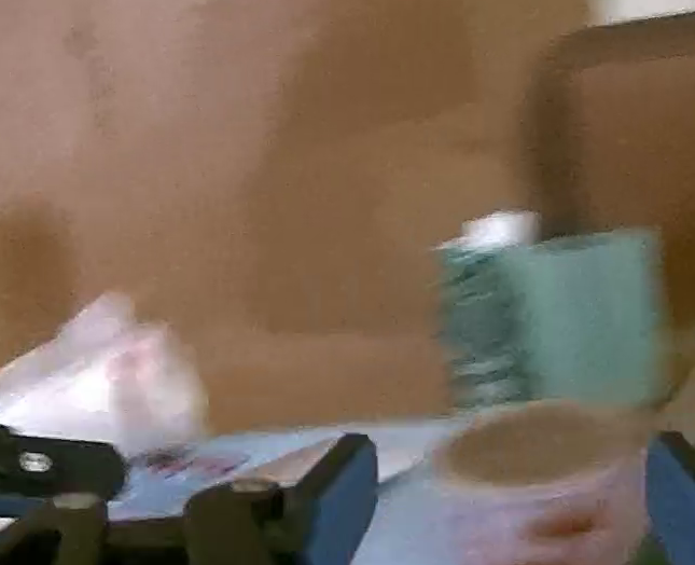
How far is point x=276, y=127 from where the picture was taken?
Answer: 52.2 cm.
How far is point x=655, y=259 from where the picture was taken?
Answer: 39.5 cm.
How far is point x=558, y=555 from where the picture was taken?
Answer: 24.7 cm.
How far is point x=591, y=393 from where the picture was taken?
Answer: 36.0 cm.
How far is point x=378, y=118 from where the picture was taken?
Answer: 48.9 cm.
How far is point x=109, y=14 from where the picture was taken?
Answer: 56.5 cm.
